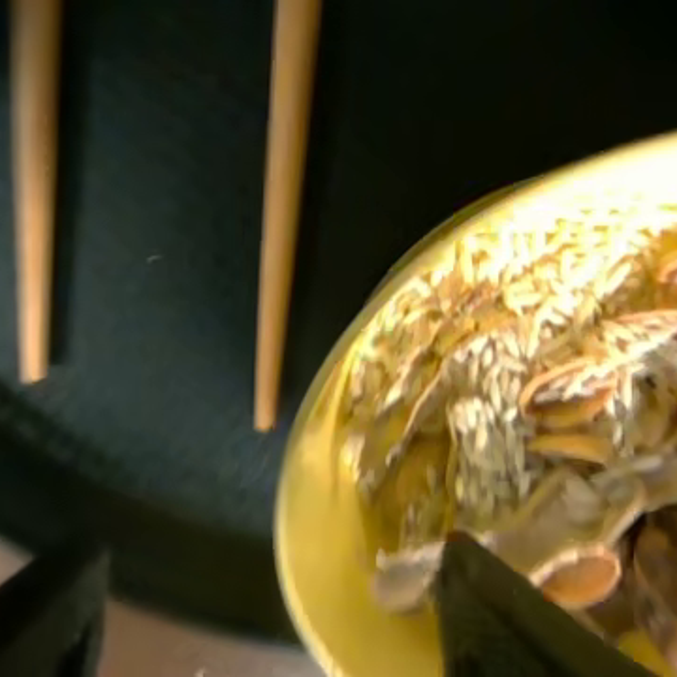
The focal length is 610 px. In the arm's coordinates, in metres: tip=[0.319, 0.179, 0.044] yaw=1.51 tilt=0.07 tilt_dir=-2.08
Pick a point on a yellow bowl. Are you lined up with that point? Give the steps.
Yellow bowl: at (328, 508)
Going straight down, the gripper lands at: (282, 405)
Error right in the image ≈ 0.010 m
Error up in the image ≈ -0.004 m
Image right, in the arm's axes = (cos(yaw), sin(yaw)) = (cos(1.51), sin(1.51)) = (0.061, 0.998)
Image up, in the arm's axes = (-sin(yaw), cos(yaw)) = (-0.998, 0.061)
Move = error right × image right + error up × image up = 0.010 × (0.061, 0.998) + (-0.004) × (-0.998, 0.061) = (0.005, 0.010) m
New position = tip + move = (0.319, 0.179) + (0.005, 0.010) = (0.324, 0.189) m
Length of the move = √(0.005² + 0.010²) = 0.011 m
Lined up (within 0.02 m)? 0.011 < 0.02, so yes
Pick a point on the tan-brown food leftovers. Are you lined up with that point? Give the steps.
Tan-brown food leftovers: at (595, 377)
Going straight down, the gripper lands at: (282, 405)
Error right in the image ≈ 0.058 m
Error up in the image ≈ 0.020 m
Image right, in the arm's axes = (cos(yaw), sin(yaw)) = (cos(1.51), sin(1.51)) = (0.061, 0.998)
Image up, in the arm's axes = (-sin(yaw), cos(yaw)) = (-0.998, 0.061)
Move = error right × image right + error up × image up = 0.058 × (0.061, 0.998) + 0.020 × (-0.998, 0.061) = (-0.016, 0.059) m
New position = tip + move = (0.319, 0.179) + (-0.016, 0.059) = (0.303, 0.238) m
Length of the move = √((-0.016)² + 0.059²) = 0.061 m
Lined up (within 0.02 m)? 0.061 ≥ 0.02, so no
